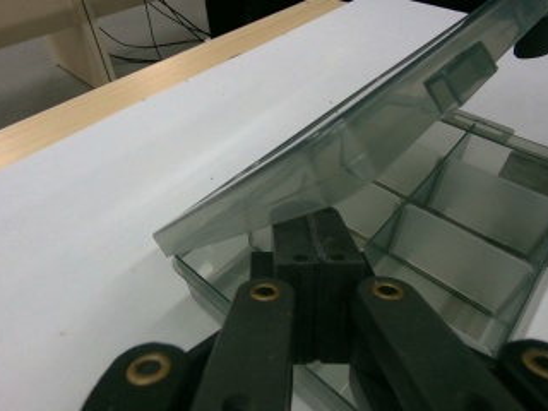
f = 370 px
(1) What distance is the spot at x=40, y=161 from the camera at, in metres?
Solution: approximately 0.282 m
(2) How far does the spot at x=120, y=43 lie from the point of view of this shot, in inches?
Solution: approximately 70.9 in
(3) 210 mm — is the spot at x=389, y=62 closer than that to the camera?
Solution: no
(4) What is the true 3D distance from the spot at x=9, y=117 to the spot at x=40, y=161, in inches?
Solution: approximately 59.8 in
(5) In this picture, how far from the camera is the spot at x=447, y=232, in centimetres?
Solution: approximately 17.8 cm
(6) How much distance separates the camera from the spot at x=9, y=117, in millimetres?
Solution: approximately 1476 mm
